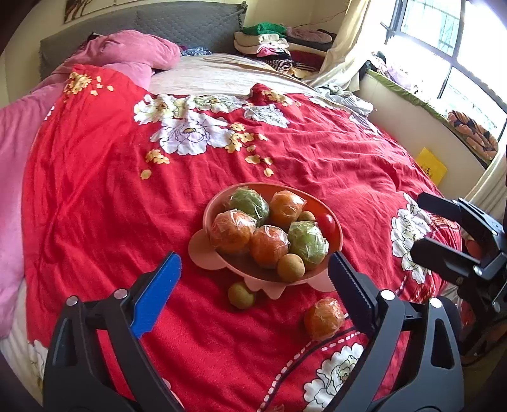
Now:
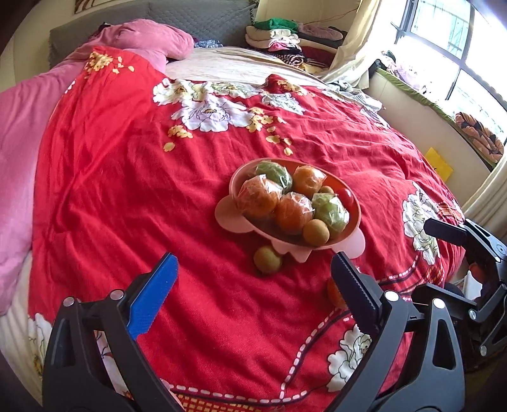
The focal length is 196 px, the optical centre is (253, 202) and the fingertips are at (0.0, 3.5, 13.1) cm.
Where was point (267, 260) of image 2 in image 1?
[240, 297]
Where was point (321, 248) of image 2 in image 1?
[296, 284]
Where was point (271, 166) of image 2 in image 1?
[246, 195]
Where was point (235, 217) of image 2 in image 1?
[208, 253]
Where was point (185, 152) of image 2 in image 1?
[161, 180]
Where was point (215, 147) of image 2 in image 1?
[192, 172]
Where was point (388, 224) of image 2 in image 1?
[374, 246]
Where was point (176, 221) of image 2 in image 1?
[152, 256]
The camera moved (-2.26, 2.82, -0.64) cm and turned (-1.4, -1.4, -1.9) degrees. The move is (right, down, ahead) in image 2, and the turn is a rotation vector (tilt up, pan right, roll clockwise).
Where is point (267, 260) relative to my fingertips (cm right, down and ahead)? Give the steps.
In image 1: (240, 297)
Lens distortion: too large to triangulate
Depth by eye ≈ 16.4 cm
Right of the camera ≈ 1.3 cm
Down from the camera ≈ 5.0 cm
Offset = (right, down, depth) - fingertips = (1.3, 5.0, 16.4) - (0.0, 3.5, 13.1) = (1.3, 1.5, 3.3) cm
If I closed now, would that point be between the fingertips? no
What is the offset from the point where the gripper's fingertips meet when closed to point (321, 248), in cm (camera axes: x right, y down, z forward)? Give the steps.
In image 1: (296, 284)
Lens distortion: too large to triangulate
Depth by eye ≈ 17.1 cm
Right of the camera ≈ 6.4 cm
Down from the camera ≈ 4.3 cm
Offset = (right, down, depth) - fingertips = (6.4, 4.3, 17.1) - (0.0, 3.5, 13.1) = (6.4, 0.8, 4.0) cm
If I closed now, would that point be between the fingertips? no
